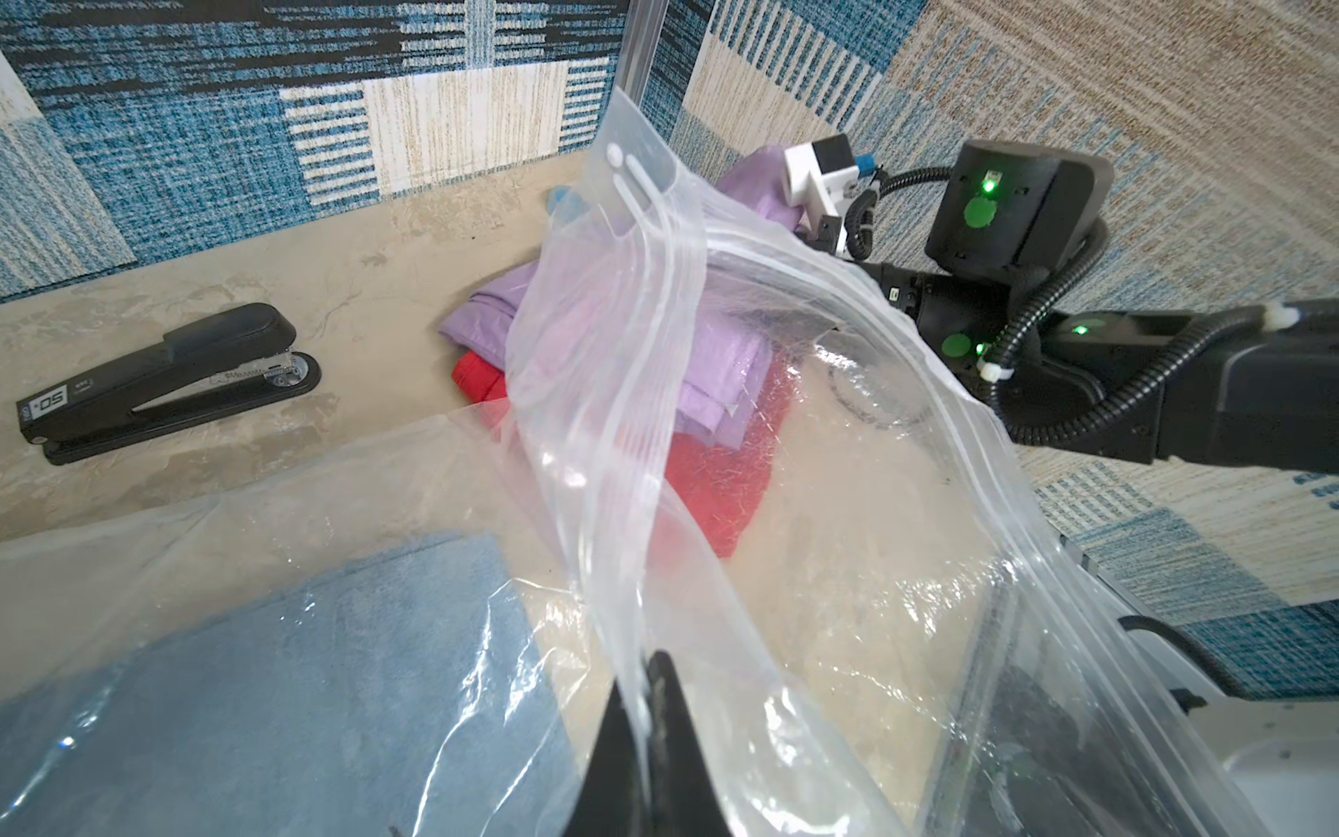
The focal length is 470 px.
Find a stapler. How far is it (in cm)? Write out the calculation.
Pixel: (166, 375)
Edges: (154, 344), (179, 430)
Size in the image = √((179 − 154)² + (430 − 344)²) = 90 px
Real size ≈ 6.1 cm
Distance = focal length × real size ÷ size in the image = 470 × 6.1 ÷ 90 = 31.9 cm
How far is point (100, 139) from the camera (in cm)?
33.3
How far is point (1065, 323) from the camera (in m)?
0.246
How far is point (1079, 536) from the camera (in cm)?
54.6
